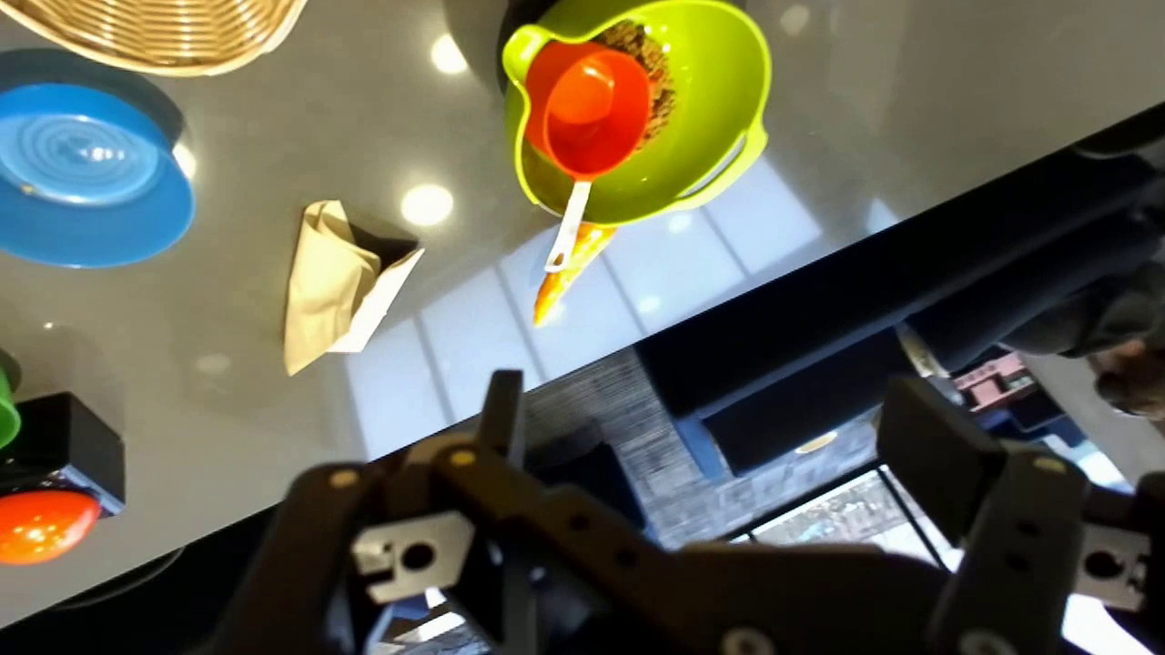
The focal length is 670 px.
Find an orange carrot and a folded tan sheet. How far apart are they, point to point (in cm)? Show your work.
Orange carrot: pixel (553, 295), depth ≈ 65.9 cm
Folded tan sheet: pixel (323, 291), depth ≈ 56.3 cm
Difference in the image plane ≈ 18.9 cm
Depth difference = 65.9 - 56.3 = 9.6 cm
Straight-line distance = sqrt(difference in the image plane^2 + depth difference^2) = sqrt(18.9^2 + 9.6^2) = 21.2 cm
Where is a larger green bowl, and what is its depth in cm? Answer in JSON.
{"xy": [720, 118], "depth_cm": 50.9}
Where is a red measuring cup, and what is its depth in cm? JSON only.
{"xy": [596, 109], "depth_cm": 49.1}
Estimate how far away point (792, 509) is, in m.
3.382
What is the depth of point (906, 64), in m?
0.636
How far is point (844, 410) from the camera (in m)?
1.190
